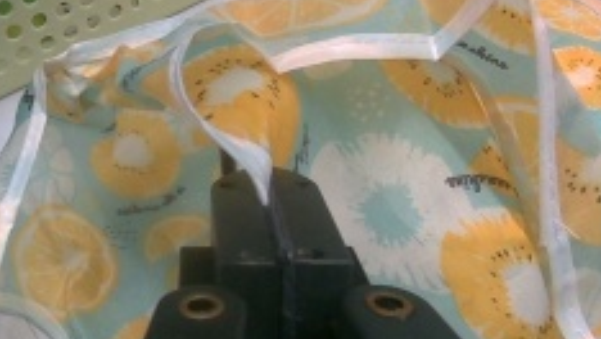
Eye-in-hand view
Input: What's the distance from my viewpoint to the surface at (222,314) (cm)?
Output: Roughly 7.0 cm
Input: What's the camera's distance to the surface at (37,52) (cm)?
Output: Roughly 30.0 cm
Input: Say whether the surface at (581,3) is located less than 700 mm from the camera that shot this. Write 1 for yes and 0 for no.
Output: 1
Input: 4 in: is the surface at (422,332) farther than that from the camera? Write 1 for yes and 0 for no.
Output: 0
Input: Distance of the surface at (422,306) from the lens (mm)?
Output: Roughly 75 mm
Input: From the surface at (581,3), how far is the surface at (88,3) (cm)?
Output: Roughly 30.6 cm
